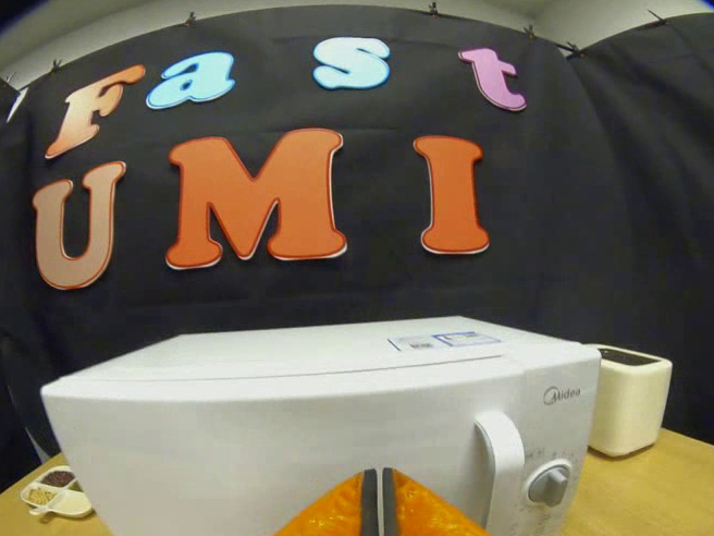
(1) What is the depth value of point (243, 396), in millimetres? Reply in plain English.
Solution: Point (243, 396) appears at a camera distance of 143 mm.
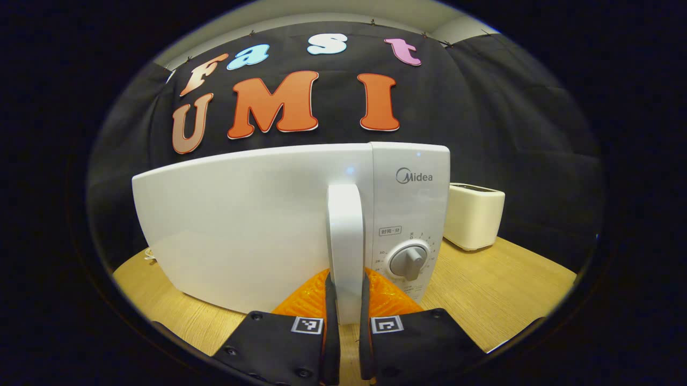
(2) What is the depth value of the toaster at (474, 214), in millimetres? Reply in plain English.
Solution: The toaster at (474, 214) appears at a camera distance of 287 mm.
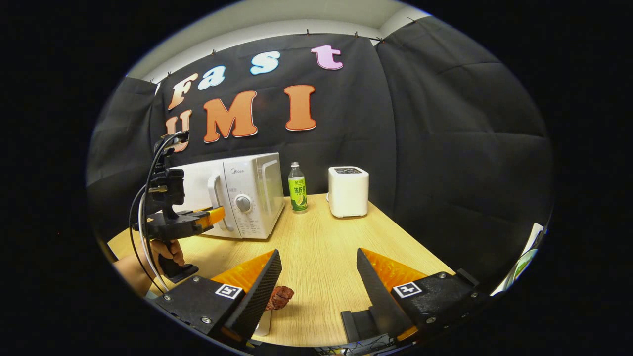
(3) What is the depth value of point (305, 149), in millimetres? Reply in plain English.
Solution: Point (305, 149) appears at a camera distance of 757 mm.
